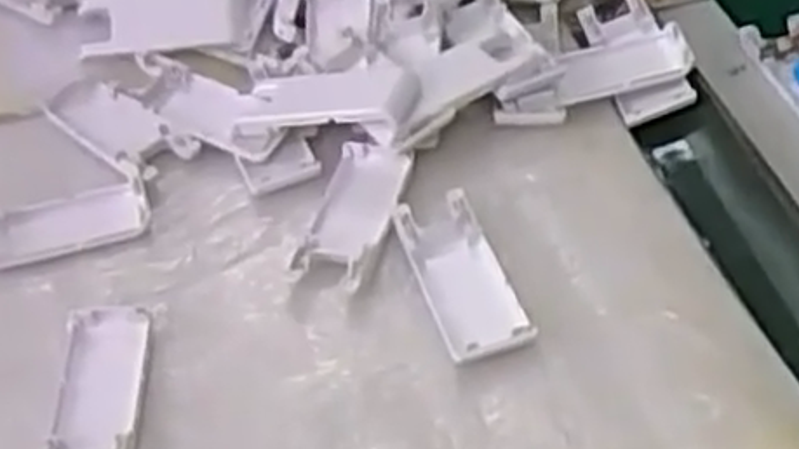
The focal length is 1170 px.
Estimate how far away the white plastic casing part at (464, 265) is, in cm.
55.9
